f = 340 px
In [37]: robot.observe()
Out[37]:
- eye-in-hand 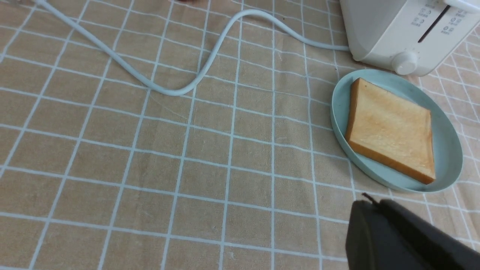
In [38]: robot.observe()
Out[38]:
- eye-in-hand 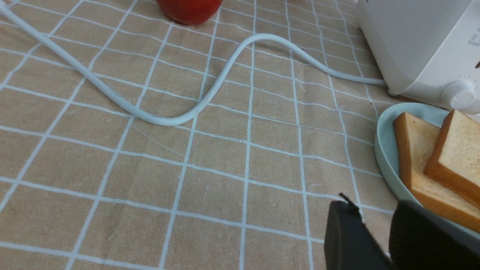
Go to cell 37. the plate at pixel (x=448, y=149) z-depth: 44.0 cm.
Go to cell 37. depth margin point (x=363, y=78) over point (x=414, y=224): 36.7 cm.
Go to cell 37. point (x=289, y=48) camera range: 48.4 cm.
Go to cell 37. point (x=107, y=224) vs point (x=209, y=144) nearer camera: Point (x=107, y=224).
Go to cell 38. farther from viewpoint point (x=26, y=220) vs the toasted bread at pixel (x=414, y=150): The toasted bread at pixel (x=414, y=150).
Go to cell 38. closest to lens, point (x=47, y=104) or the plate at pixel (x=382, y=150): Point (x=47, y=104).
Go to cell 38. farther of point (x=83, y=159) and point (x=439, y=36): Point (x=439, y=36).
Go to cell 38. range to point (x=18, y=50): 26.5 cm.
